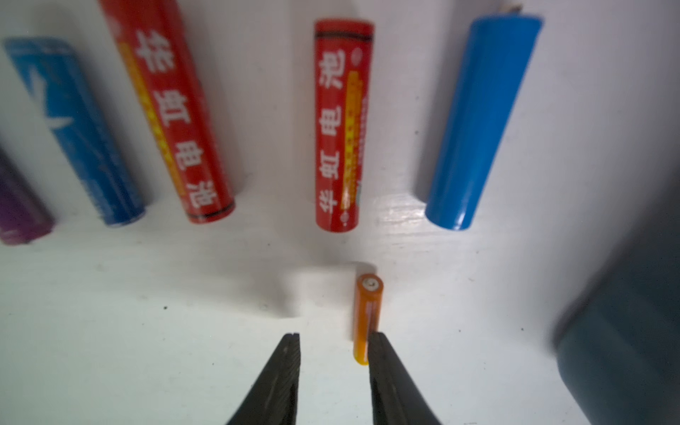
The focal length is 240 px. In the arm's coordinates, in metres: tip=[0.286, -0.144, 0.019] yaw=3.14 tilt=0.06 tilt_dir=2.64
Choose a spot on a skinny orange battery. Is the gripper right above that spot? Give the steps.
Skinny orange battery: pixel (367, 312)
Spot straight below the gripper: (336, 318)
Gap right in the image ≈ 0.012 m
Gap up in the image ≈ 0.013 m
Image right, in the arm's axes = (cos(yaw), sin(yaw)) = (cos(3.14), sin(3.14)) = (-1.000, 0.002)
Image up, in the arm's axes = (-sin(yaw), cos(yaw)) = (-0.002, -1.000)
Move = gap right × image right + gap up × image up = 0.012 × (-1.000, 0.002) + 0.013 × (-0.002, -1.000) = (-0.012, -0.013) m
Target = tip + move = (0.286, -0.144) + (-0.012, -0.013) = (0.274, -0.157) m
Length of the move = √((-0.012)² + (-0.013)²) = 0.018 m
Lined up (within 0.02 m)? 0.018 < 0.02, so yes
